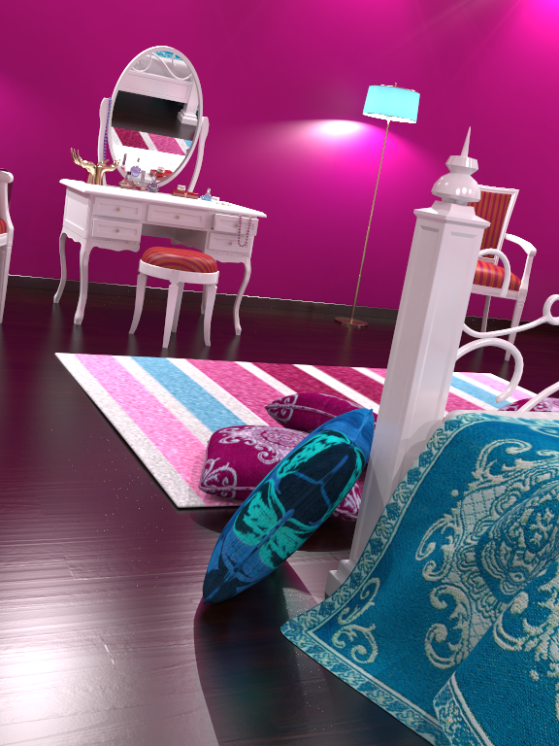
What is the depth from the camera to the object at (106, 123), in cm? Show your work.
Edges: (107, 97), (106, 159)
Actual size across the view ≈ 29.4 cm
Size in the image = sqrt((107 - 106)^2 + (159 - 97)^2) = 62 px
Focal length ≈ 860 px
Distance = focal length * actual size / size in the image = 860 * 29.4 / 62 = 407.8 cm
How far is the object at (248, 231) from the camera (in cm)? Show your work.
Edges: (247, 217), (243, 247)
Actual size across the view ≈ 14.0 cm
Size in the image = sqrt((247 - 243)^2 + (247 - 217)^2) = 30 px
Distance = focal length * actual size / size in the image = 860 * 14.0 / 30 = 401.3 cm
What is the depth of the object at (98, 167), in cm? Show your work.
Edges: (70, 153), (117, 168)
Actual size across the view ≈ 22.6 cm
Size in the image = sqrt((117 - 70)^2 + (168 - 153)^2) = 49 px
Distance = focal length * actual size / size in the image = 860 * 22.6 / 49 = 396.7 cm
